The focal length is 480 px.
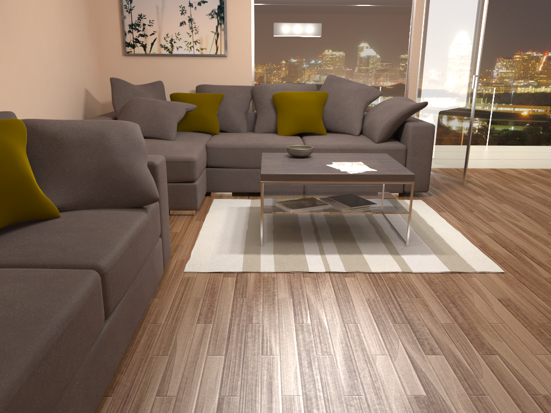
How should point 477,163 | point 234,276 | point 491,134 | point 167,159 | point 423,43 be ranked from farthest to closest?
point 491,134
point 477,163
point 423,43
point 167,159
point 234,276

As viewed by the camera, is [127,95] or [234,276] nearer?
[234,276]

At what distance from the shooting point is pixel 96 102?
582 centimetres

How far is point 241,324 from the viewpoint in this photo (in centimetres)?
250

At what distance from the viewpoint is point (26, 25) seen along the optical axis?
412cm

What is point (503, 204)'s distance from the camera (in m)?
4.73

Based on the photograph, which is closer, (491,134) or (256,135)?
(256,135)

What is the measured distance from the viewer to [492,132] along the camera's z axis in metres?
9.69

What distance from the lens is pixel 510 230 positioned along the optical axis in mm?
3967

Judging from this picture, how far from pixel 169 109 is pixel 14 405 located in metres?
3.93

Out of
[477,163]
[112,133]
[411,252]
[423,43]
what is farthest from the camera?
[477,163]

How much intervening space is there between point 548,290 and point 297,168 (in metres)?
1.83

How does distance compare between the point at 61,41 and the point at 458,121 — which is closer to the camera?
the point at 61,41

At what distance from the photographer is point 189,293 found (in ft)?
9.30

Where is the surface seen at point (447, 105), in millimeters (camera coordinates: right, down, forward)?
(2035, -1197, 5630)

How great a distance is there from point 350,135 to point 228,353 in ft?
11.2

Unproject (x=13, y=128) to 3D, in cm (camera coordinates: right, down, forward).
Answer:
(-126, -37, 229)

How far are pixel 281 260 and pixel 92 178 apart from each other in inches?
54.5

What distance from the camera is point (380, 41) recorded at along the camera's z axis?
5909mm

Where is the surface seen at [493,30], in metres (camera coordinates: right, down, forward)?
(4.20, -3.40, 9.21)

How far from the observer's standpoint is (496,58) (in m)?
9.32

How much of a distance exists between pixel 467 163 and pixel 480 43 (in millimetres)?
1309

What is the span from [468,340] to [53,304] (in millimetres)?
1904
